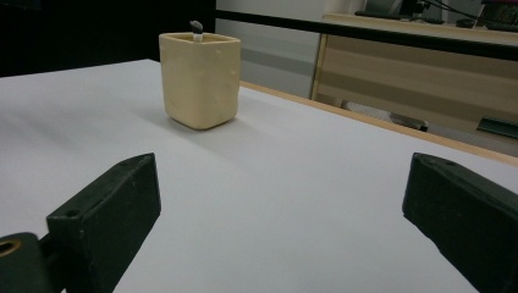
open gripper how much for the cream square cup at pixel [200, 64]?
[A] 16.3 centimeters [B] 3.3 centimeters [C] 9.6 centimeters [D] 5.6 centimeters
C
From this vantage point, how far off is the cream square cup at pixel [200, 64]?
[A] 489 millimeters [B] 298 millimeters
B
